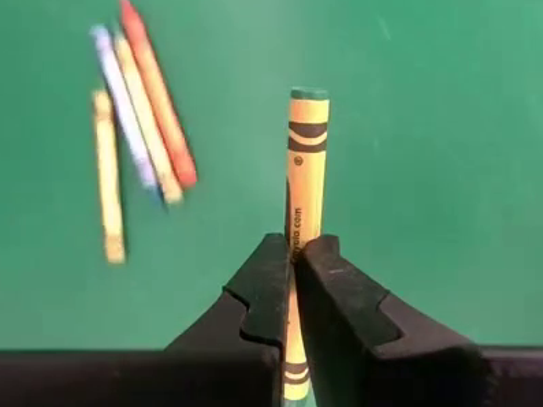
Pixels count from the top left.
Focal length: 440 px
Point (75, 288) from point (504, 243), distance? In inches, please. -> I'd say 7.9 inches.
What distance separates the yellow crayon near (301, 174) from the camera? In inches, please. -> Estimated at 3.8 inches.
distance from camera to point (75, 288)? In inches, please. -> Somewhere near 8.7 inches.
